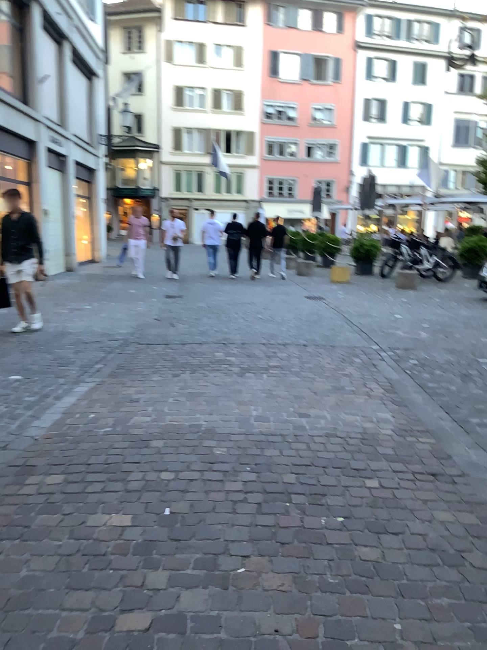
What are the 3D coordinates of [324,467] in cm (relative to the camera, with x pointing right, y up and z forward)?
(45, -82, 298)

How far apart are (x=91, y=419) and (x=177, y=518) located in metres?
1.56

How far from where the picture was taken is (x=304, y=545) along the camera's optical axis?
2.23m

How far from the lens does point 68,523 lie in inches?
95.0

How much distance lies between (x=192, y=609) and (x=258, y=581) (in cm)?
27

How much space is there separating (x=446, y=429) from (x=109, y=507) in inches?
91.3

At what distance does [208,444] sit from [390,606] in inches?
63.2

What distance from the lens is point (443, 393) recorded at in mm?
4523

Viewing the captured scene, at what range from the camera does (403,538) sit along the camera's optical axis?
2.31 meters

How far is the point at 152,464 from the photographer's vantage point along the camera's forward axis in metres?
3.01

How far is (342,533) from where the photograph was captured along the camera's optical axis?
2.33 metres

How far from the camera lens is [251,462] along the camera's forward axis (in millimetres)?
3033

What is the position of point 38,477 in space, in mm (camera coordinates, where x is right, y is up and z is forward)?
(-1095, -853, 2904)

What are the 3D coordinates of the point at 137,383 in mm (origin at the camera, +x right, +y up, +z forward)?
(-895, -556, 4602)

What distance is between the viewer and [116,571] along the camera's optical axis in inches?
80.8

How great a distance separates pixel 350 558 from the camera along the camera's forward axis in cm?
215
